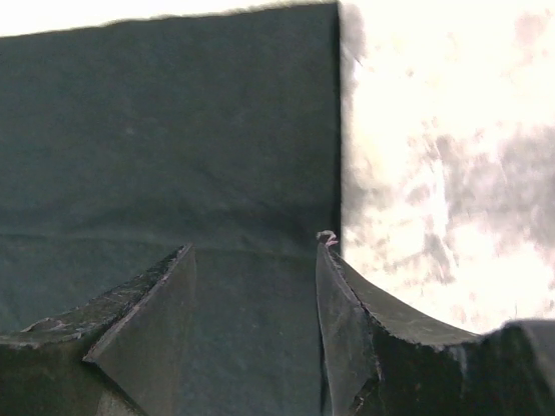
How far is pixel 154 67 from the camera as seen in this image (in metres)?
0.18

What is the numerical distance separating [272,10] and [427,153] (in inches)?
3.42

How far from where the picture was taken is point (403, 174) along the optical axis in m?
0.17

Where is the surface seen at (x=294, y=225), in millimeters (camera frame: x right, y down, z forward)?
(8, 8, 187)

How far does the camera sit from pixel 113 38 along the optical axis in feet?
0.60

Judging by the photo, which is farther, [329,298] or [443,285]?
[443,285]

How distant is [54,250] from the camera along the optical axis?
0.766 feet

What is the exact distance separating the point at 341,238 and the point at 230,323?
3.12 inches

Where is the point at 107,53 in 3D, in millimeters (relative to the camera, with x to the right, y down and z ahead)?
(-81, -74, 185)

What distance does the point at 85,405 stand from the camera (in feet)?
0.20

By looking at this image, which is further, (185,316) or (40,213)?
(40,213)

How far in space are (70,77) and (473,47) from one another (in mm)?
183

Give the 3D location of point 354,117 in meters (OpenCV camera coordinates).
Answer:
(0.032, -0.038, 0.167)

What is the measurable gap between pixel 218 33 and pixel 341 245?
10.9 centimetres

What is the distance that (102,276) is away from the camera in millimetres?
229

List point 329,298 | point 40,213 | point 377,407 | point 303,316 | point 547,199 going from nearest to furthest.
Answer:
point 377,407
point 329,298
point 547,199
point 303,316
point 40,213

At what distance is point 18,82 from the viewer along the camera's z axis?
20.2cm

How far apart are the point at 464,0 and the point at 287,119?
80 millimetres

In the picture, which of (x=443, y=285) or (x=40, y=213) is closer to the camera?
(x=443, y=285)

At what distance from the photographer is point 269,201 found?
18.6 centimetres

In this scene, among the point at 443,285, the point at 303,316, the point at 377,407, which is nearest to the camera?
the point at 377,407

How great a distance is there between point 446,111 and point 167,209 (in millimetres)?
138

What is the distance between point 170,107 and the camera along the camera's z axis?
183 millimetres
